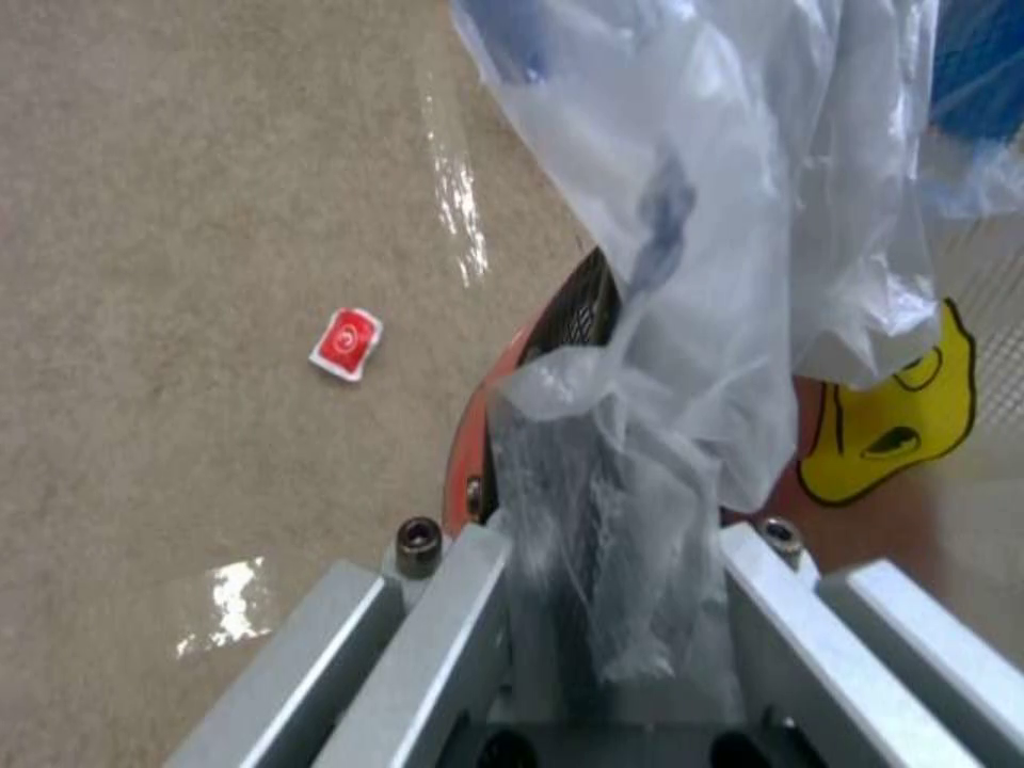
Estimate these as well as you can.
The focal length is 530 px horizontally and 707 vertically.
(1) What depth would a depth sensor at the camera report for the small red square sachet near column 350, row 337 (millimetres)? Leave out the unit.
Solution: 455
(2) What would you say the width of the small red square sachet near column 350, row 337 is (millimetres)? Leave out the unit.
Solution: 42
